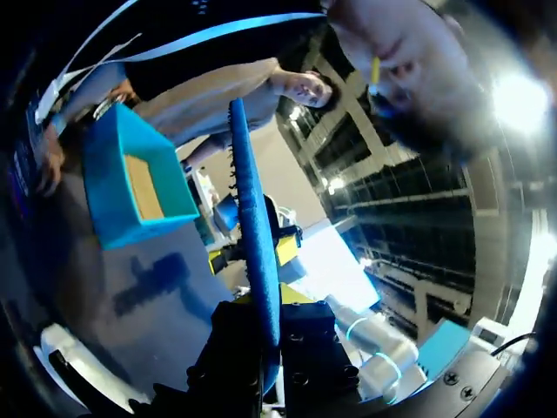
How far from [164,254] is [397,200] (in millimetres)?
4872

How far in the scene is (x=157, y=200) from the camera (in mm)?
590

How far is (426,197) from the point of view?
10.171 feet

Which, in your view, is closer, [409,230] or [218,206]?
[218,206]

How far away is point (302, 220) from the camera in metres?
2.394

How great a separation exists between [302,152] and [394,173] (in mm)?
3352

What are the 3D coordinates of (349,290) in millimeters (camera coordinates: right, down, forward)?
(754, 800, 1690)

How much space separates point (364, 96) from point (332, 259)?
373.2 cm

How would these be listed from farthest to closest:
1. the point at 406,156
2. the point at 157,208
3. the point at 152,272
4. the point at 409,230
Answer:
the point at 409,230 > the point at 406,156 > the point at 157,208 > the point at 152,272

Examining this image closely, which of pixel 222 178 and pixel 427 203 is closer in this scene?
pixel 222 178

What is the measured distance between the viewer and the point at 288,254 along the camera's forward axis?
0.218 metres

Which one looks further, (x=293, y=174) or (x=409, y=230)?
(x=409, y=230)

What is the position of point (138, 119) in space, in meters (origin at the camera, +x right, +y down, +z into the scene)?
(-0.369, -0.250, 0.341)

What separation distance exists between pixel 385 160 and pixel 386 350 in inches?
169.97

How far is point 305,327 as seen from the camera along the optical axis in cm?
6.6

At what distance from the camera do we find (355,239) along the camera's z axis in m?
5.895

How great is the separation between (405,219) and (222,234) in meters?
4.386

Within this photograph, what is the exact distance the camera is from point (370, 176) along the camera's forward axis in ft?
14.730

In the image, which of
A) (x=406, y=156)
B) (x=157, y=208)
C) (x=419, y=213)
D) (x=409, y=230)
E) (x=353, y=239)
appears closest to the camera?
(x=157, y=208)

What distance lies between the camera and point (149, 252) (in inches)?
16.85

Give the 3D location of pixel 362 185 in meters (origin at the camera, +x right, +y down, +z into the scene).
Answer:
(2.461, -0.813, 4.853)

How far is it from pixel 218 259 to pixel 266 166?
7.750 feet

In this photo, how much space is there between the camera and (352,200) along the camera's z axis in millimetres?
5493
